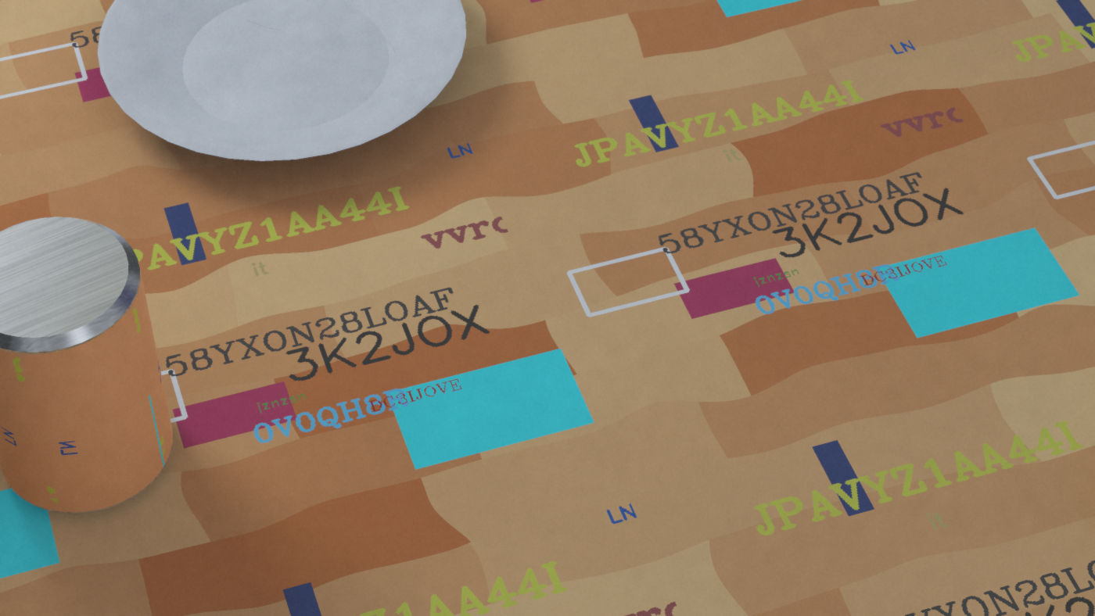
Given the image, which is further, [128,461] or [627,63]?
[627,63]

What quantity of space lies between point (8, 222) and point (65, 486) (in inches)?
7.34

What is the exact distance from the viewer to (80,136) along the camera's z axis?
113.8 centimetres

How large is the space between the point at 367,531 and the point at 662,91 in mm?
303

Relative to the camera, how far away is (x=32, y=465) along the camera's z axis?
955 mm

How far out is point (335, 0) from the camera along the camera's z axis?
1.200 metres

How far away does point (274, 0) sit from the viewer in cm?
120.0

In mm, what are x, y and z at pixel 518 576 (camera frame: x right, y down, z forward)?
(-12, 110, 956)

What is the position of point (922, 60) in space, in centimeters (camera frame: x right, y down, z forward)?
(18.9, -12.5, 117.0)

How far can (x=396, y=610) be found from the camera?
37.19 inches

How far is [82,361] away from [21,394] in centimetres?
3.1

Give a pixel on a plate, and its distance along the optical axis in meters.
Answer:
(278, 70), 1.163 meters

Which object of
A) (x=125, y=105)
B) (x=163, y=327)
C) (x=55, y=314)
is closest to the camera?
(x=55, y=314)

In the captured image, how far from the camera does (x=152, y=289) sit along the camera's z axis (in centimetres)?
106.8

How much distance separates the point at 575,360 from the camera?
103.5cm

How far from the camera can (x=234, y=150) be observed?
3.618 feet

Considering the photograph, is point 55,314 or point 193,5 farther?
point 193,5

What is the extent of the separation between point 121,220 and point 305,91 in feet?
0.388
